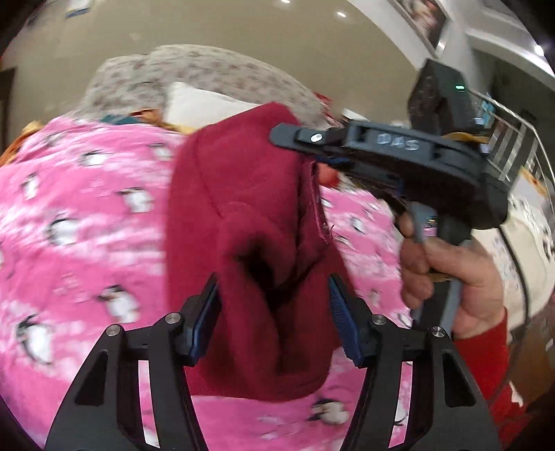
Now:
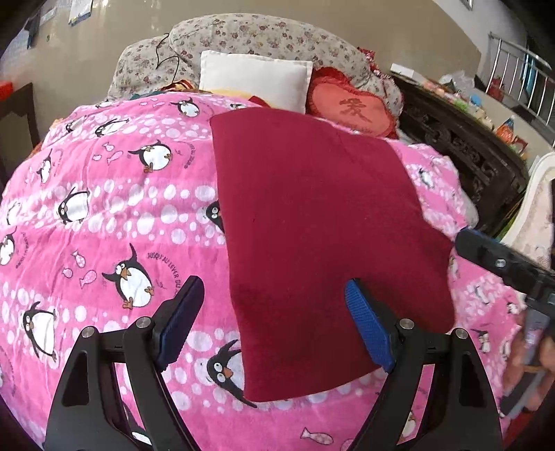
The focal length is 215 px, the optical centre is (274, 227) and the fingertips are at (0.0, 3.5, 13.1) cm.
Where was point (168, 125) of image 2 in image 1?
[146, 168]
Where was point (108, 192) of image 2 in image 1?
[95, 224]
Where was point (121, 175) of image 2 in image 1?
[108, 211]
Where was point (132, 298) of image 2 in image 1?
[121, 317]
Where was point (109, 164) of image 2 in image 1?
[97, 199]
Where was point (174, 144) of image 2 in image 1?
[151, 189]
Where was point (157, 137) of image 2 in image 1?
[137, 180]
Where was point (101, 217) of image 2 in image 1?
[88, 245]
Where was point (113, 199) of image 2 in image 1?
[100, 231]
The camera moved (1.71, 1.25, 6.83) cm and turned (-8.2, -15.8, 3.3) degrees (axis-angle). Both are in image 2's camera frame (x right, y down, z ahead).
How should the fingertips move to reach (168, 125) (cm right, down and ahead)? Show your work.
Same point in image 1: (146, 168)
Lens distortion: too large to triangulate
Estimated depth ≈ 23.2 cm
Right of the camera ≈ -13.8 cm
Down from the camera ≈ -13.2 cm
From the fingertips = (right, down, depth) - fingertips = (-13.8, -13.2, 23.2) - (0.0, 3.5, 13.1) = (-13.8, -16.7, 10.1) cm
Between the fingers? no
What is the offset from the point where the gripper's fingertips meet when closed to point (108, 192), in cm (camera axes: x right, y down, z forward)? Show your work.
Same point in image 1: (95, 224)
Lens distortion: too large to triangulate
Estimated depth ≈ 16.7 cm
Right of the camera ≈ -16.9 cm
Down from the camera ≈ -3.6 cm
From the fingertips = (right, down, depth) - fingertips = (-16.9, -3.6, 16.7) - (0.0, 3.5, 13.1) = (-16.9, -7.1, 3.6) cm
Between the fingers? no
